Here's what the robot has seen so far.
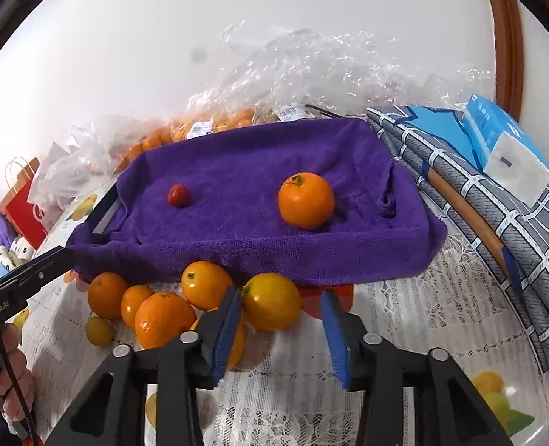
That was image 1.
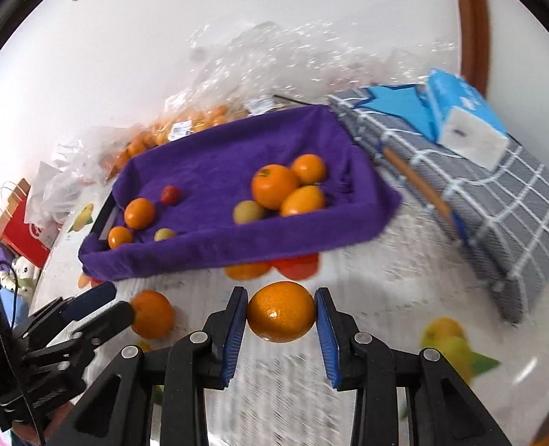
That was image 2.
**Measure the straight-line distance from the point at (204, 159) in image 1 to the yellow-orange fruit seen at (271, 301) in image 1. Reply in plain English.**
Roughly 25.7 cm.

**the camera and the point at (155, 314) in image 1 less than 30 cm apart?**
yes

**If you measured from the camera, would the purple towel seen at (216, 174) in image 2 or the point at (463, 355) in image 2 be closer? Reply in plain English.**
The point at (463, 355) in image 2 is closest.

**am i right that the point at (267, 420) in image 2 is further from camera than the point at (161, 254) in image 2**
no

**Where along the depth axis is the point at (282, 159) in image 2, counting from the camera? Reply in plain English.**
27.0 cm.

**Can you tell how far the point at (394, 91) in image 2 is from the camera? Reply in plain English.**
Close to 27.0 cm.

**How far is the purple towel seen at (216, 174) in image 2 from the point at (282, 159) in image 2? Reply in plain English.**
Looks like 8.6 cm.

